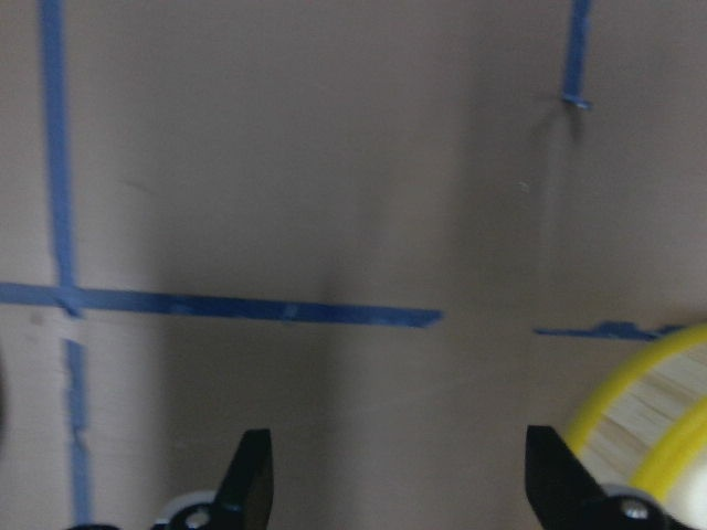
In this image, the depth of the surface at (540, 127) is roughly 10.3in.
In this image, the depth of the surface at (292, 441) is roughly 10.9in.
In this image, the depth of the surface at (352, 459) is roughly 11.1in.
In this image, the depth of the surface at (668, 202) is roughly 10.8in.
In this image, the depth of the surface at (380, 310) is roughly 10.6in.
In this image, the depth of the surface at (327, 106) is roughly 9.9in.
